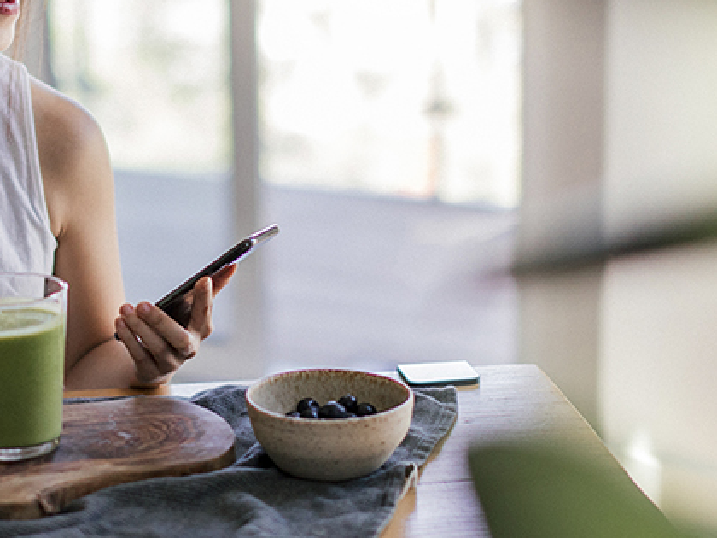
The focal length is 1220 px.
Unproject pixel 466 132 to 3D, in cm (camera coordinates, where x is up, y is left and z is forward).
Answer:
(32, -25, 285)

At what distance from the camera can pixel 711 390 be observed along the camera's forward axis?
0.22 meters

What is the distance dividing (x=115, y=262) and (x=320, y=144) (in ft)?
5.65

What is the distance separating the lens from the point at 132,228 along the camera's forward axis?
11.0 ft

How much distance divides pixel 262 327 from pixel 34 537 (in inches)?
95.3

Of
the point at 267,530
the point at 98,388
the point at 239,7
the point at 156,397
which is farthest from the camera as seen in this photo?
the point at 239,7

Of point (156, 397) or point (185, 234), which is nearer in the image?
point (156, 397)

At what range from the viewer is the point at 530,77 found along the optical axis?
25 cm

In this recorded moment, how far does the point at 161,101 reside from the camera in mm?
3181

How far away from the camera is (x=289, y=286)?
3.22 metres

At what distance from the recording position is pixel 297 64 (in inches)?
121

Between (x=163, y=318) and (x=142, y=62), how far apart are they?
2.21m

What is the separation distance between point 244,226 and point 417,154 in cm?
48

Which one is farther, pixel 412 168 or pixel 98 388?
pixel 412 168

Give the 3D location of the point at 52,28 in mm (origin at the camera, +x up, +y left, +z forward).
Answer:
(654, 829, 3208)

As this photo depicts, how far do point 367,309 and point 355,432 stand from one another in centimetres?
235

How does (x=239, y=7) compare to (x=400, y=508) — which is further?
(x=239, y=7)

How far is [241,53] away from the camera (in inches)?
119

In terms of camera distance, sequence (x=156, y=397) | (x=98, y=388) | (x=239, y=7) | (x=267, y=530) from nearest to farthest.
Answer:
(x=267, y=530), (x=156, y=397), (x=98, y=388), (x=239, y=7)

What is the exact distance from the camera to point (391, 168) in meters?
3.19

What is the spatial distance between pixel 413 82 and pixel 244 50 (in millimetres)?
432

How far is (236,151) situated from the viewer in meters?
3.09

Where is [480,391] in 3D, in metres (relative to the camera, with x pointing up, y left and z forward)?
(-0.11, -0.10, 1.09)
